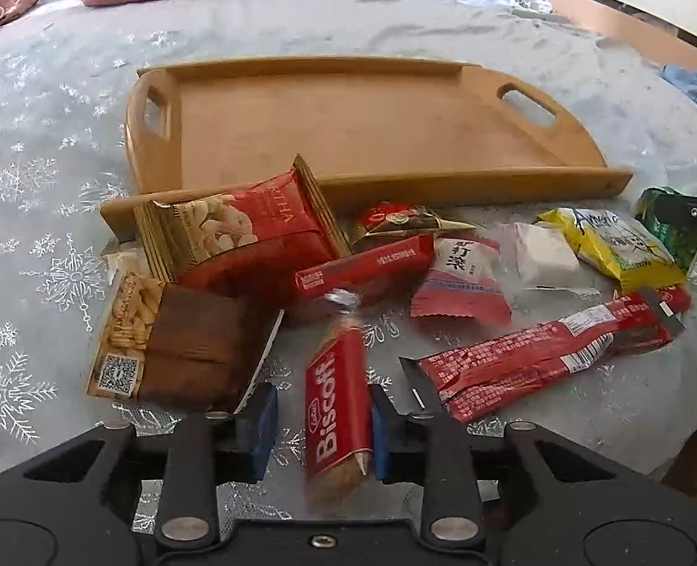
Seen from the camera, which is farther off, point (555, 9) or point (226, 372)?
A. point (555, 9)
B. point (226, 372)
A
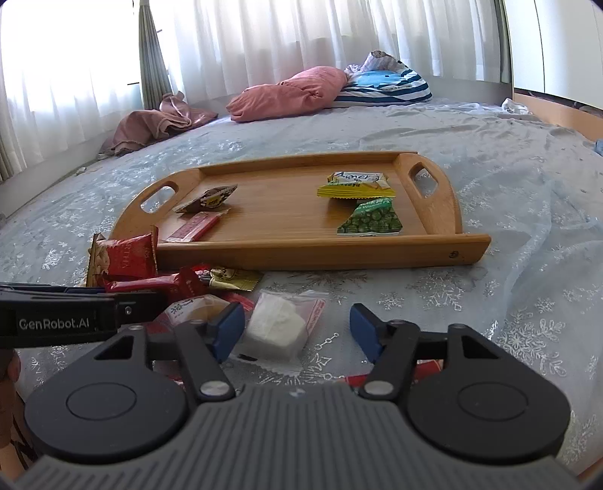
Seen from the camera, which is farther off, point (512, 176) or point (337, 262)?
A. point (512, 176)
B. point (337, 262)
A
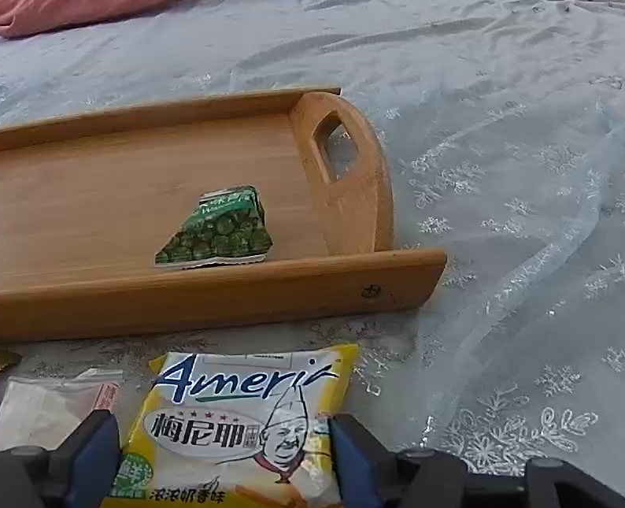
Seen from the camera, which is farther off, point (1, 39) or point (547, 158)?
A. point (1, 39)
B. point (547, 158)
A
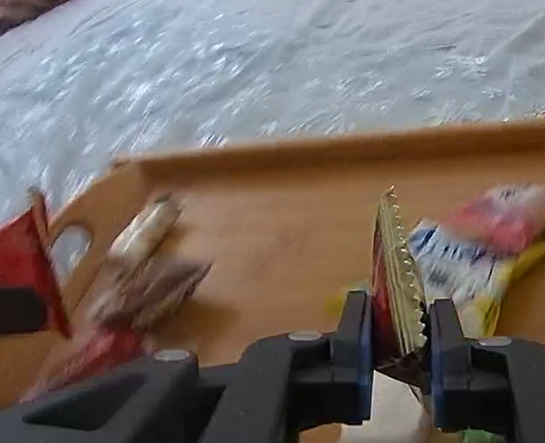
Seen from the camera, which is farther off, point (506, 135) or point (55, 189)?
A. point (506, 135)
B. point (55, 189)
B
